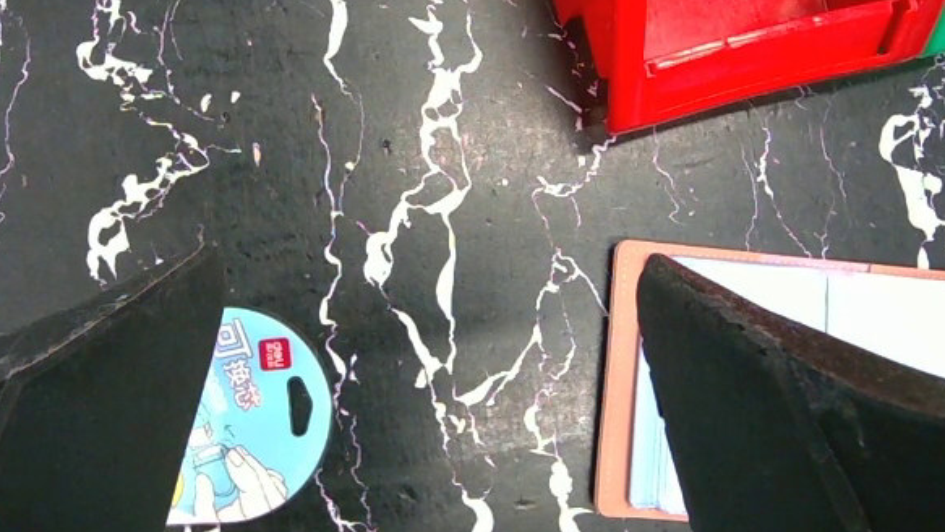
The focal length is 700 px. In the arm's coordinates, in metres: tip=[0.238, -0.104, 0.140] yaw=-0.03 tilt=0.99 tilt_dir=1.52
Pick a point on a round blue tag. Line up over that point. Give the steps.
Round blue tag: at (256, 412)
Where the gripper would land: (418, 265)
Gap right in the picture ≈ -0.061 m
Gap up in the picture ≈ -0.056 m
Picture right, in the arm's axes = (cos(yaw), sin(yaw)) = (cos(-0.03), sin(-0.03)) = (1.000, -0.030)
Picture up, in the arm's axes = (-sin(yaw), cos(yaw)) = (0.030, 1.000)
Move = gap right · picture right + gap up · picture up = -0.061 · (1.000, -0.030) + (-0.056) · (0.030, 1.000) = (-0.063, -0.054) m
Goal = tip + move = (0.238, -0.104) + (-0.063, -0.054) = (0.175, -0.158) m
Length of the move = √((-0.063)² + (-0.054)²) = 0.083 m
Lined up already (within 0.02 m)? 0.083 ≥ 0.02, so no
